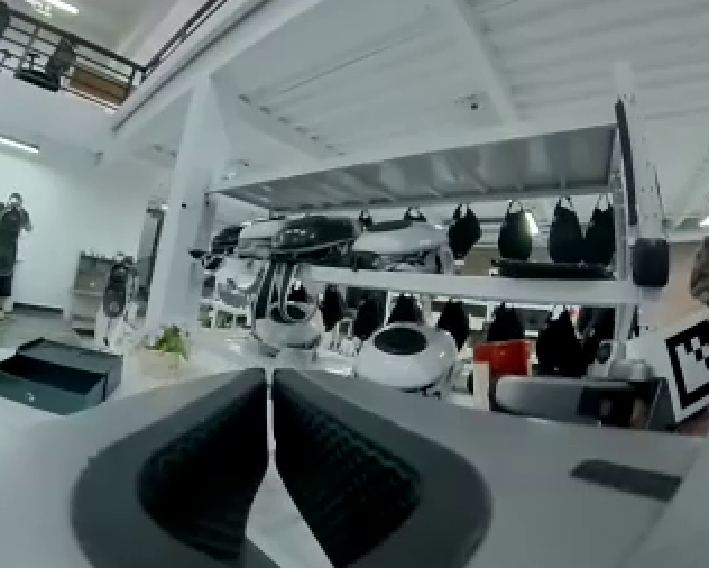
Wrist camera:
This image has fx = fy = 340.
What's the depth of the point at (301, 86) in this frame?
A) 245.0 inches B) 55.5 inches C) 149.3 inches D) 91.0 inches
D) 91.0 inches
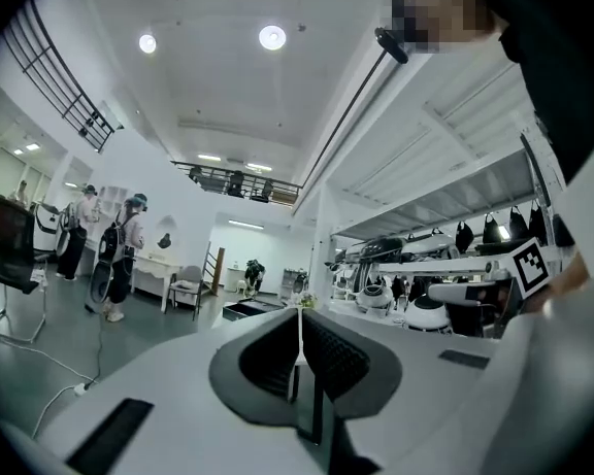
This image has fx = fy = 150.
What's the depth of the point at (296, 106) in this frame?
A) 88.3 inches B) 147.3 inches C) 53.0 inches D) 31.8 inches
B) 147.3 inches
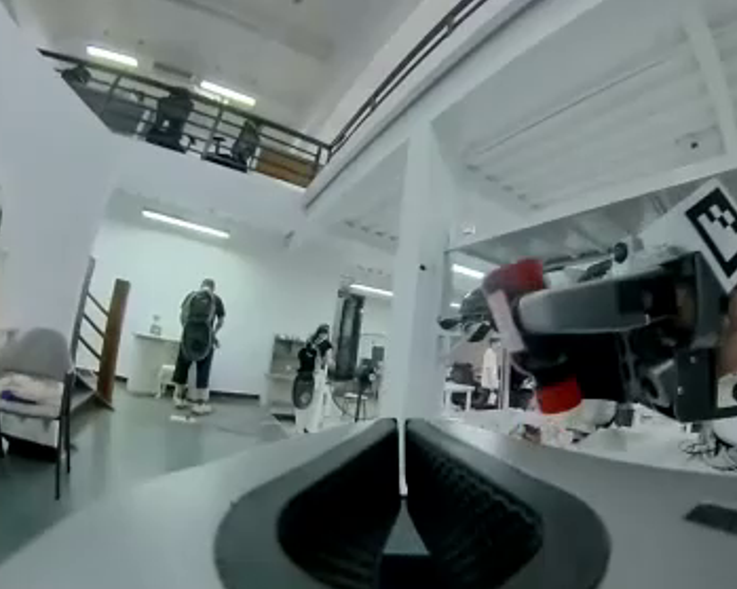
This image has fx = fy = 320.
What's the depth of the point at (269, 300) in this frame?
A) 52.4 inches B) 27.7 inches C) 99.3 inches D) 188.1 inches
D) 188.1 inches
